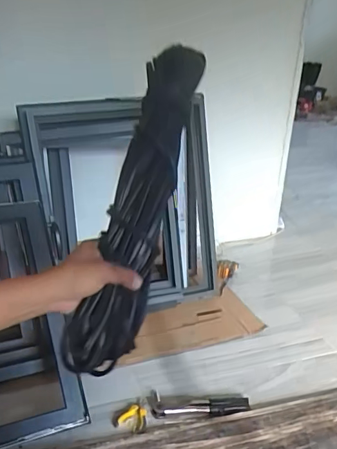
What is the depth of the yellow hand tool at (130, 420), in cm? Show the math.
Edge pixels: (113, 420), (146, 420)
Physical span parallel to the image plane ~ 8.2 cm
Apparent span = 146 - 113 = 33 px
Focal length ~ 450 px
Distance = focal length * physical span / apparent span = 450 * 8.2 / 33 = 111.8 cm
